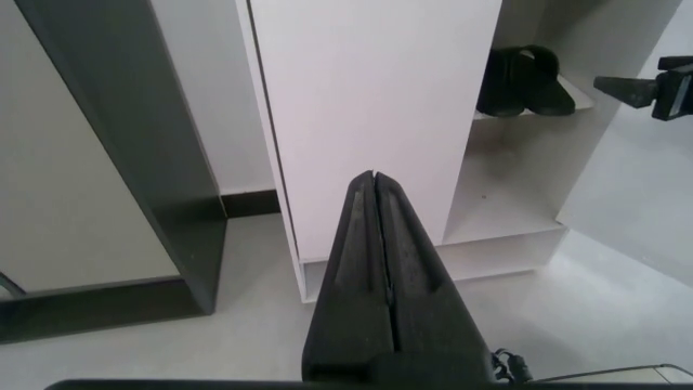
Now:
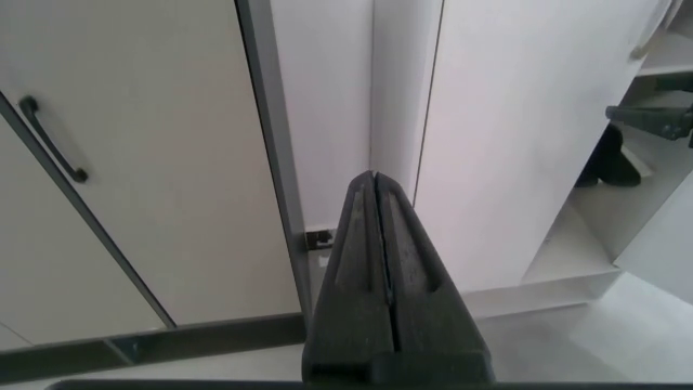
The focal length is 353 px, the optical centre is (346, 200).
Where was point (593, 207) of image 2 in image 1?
[536, 157]
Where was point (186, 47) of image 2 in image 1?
out of view
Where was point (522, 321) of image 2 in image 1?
[458, 291]
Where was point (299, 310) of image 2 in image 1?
[176, 273]
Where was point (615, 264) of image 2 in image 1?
[558, 221]
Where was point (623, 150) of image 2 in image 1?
[558, 78]
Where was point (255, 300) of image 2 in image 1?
[114, 260]
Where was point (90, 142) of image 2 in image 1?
out of view
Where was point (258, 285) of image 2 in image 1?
[109, 239]
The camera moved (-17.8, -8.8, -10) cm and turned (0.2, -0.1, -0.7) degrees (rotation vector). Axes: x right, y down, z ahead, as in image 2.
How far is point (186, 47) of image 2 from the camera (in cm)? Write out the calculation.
In image 1: out of view, so can't triangulate
Depth ≈ 31.1 cm
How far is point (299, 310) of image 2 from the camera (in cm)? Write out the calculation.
In image 1: (176, 273)
Lens distortion: small
Without the rotation = (176, 273) rotated by (-0.2, 0.1, 0.7) degrees = (176, 272)
Shift in x = 176 − 299 = -123 px
Pixels from centre = 176 − 346 = -170 px
Depth = (focal length × move right − pixels from centre × move ahead) ÷ shift = (353 × (-17.8) − (-170) × (-10)) ÷ (-123) = (-6283.4 − 1700) ÷ (-123) = -7983.4 ÷ (-123) = 64.9 cm
